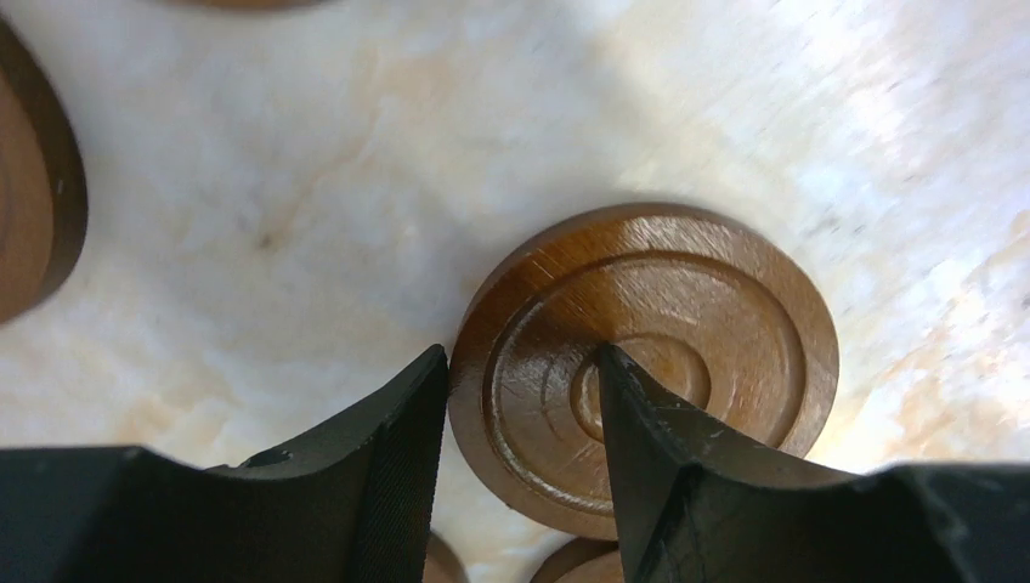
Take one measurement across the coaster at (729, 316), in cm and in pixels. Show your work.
Physical size ≈ 10.8 cm
Edge pixels: (455, 439), (811, 281)
Size in pixels = √((811 - 455)² + (439 - 281)²) = 389 px
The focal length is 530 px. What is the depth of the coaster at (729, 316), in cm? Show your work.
Distance = focal length · physical size / size in pixels = 530 · 10.8 / 389 = 14.7 cm
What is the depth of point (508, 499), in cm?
16.4
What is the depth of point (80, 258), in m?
0.143
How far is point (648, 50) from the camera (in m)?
0.122
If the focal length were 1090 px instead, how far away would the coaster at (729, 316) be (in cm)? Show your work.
Distance = focal length · physical size / size in pixels = 1090 · 10.8 / 389 = 30.3 cm
